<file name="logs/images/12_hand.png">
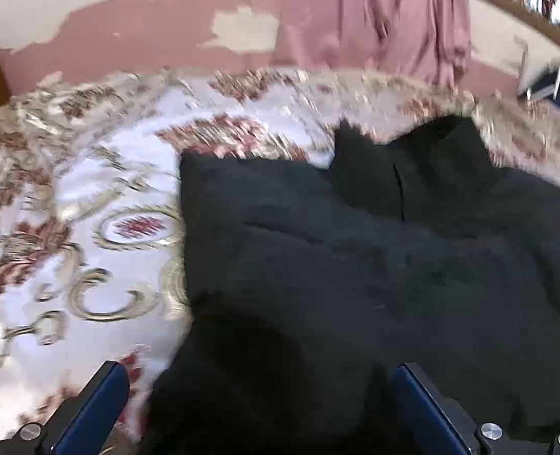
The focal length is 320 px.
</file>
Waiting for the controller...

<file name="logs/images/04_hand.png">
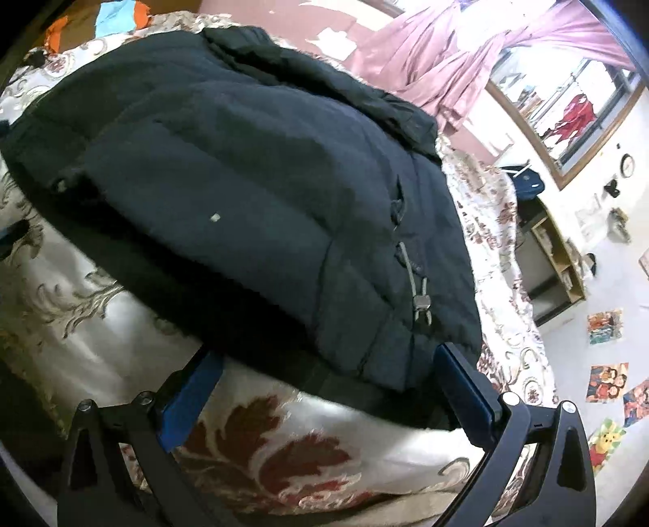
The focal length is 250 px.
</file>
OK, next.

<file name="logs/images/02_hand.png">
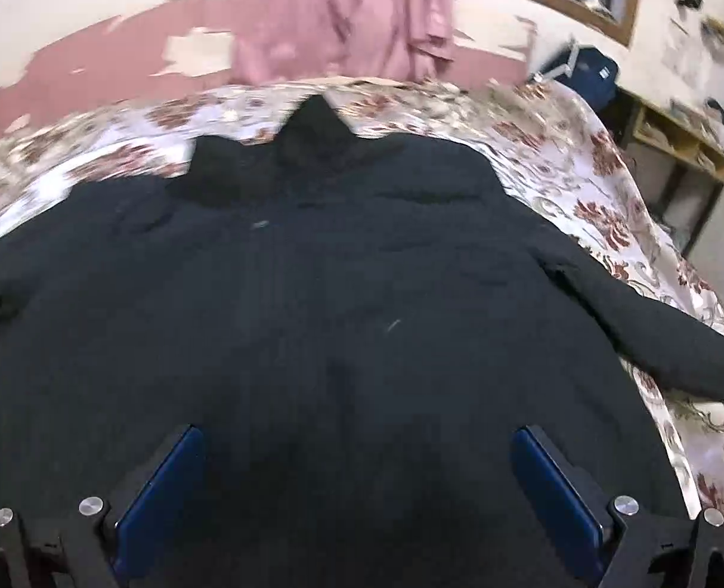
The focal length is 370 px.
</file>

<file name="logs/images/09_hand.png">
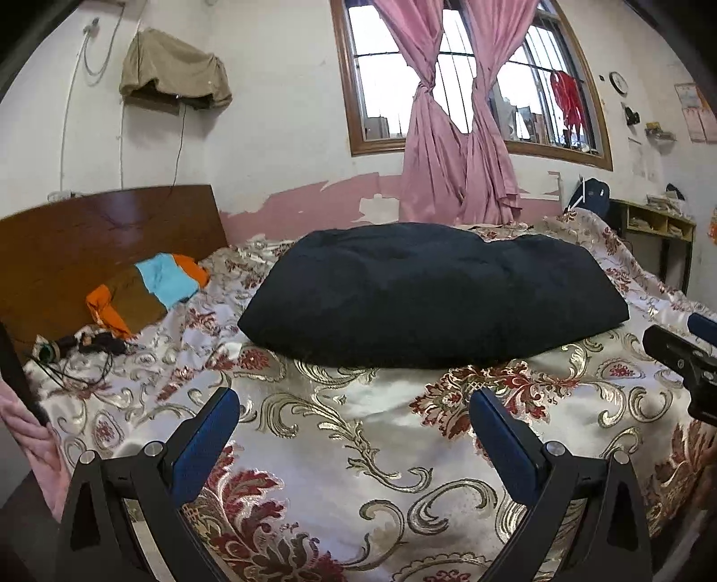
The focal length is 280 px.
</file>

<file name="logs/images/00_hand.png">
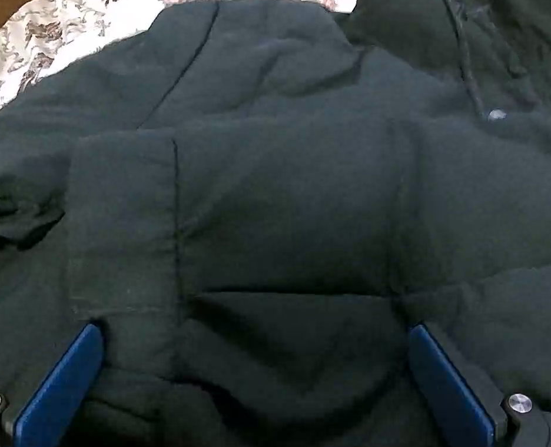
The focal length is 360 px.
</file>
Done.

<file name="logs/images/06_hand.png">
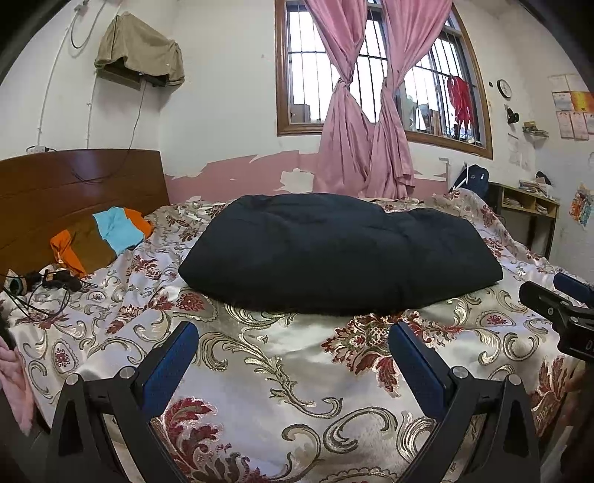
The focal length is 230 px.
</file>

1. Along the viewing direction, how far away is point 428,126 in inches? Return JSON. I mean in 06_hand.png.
{"estimate_in": 51.0}
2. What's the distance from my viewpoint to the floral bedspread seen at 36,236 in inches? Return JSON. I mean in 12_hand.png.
{"estimate_in": 12.4}
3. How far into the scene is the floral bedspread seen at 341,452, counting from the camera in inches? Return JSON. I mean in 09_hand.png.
{"estimate_in": 9.1}
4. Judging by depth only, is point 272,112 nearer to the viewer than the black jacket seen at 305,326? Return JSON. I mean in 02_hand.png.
{"estimate": false}
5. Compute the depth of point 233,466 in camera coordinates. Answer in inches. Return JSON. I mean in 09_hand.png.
{"estimate_in": 7.8}
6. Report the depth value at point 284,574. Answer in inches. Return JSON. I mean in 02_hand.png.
{"estimate_in": 5.2}
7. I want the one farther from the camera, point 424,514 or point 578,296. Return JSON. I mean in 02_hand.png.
{"estimate": "point 578,296"}
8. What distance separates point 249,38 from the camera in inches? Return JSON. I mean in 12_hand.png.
{"estimate_in": 36.4}
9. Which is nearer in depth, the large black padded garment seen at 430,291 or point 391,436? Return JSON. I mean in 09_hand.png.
{"estimate": "point 391,436"}
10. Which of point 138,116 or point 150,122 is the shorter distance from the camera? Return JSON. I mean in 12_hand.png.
{"estimate": "point 150,122"}
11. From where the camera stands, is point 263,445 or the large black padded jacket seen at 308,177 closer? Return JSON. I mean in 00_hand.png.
{"estimate": "point 263,445"}
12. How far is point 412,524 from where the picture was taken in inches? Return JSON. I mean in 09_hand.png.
{"estimate_in": 6.4}
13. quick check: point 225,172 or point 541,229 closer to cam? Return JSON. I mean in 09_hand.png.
{"estimate": "point 541,229"}
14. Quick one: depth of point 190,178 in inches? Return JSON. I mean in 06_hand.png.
{"estimate_in": 57.8}
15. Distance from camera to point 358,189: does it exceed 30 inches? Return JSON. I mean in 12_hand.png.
{"estimate": false}
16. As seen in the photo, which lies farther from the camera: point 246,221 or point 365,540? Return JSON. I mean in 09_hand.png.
{"estimate": "point 246,221"}
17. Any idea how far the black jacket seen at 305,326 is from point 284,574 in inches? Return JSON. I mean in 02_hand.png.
{"estimate_in": 6.1}
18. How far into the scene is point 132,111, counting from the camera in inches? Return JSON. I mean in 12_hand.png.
{"estimate_in": 25.4}
